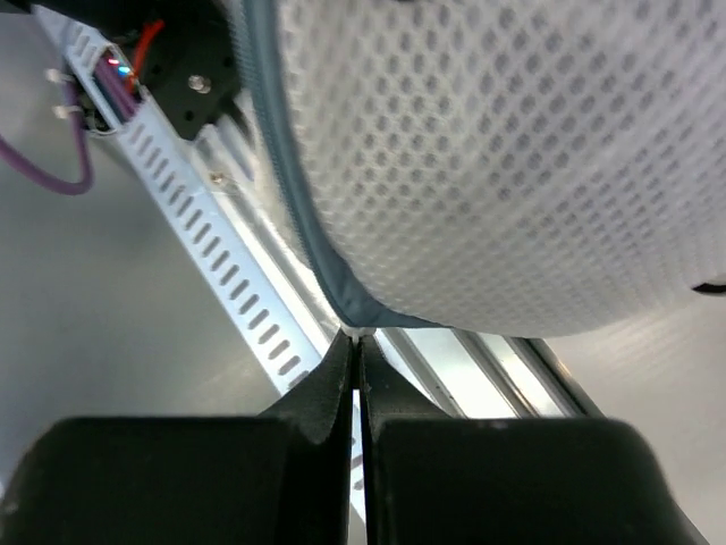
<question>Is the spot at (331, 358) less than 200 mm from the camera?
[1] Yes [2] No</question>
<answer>[1]</answer>
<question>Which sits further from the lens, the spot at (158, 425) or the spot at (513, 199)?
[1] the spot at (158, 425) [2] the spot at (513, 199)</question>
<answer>[2]</answer>
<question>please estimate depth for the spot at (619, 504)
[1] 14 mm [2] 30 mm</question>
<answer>[2]</answer>
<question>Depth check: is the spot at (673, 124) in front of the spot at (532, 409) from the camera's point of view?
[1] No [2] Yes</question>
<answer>[2]</answer>
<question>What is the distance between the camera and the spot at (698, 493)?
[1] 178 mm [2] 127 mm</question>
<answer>[1]</answer>
